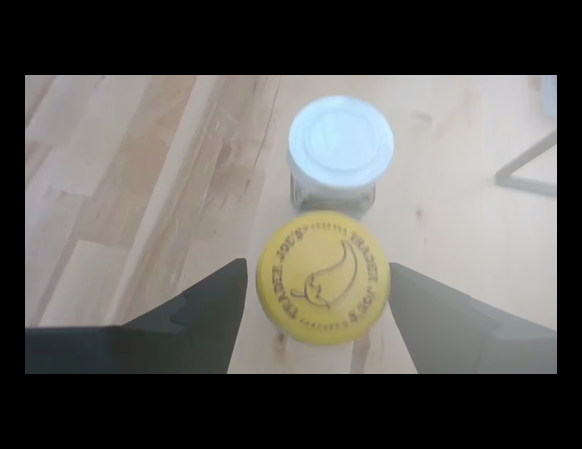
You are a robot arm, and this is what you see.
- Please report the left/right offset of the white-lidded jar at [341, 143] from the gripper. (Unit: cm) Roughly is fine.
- Right 1 centimeter
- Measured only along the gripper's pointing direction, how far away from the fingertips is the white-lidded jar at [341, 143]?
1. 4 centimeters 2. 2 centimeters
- 2
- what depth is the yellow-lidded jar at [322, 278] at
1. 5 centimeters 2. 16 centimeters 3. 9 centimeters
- 3
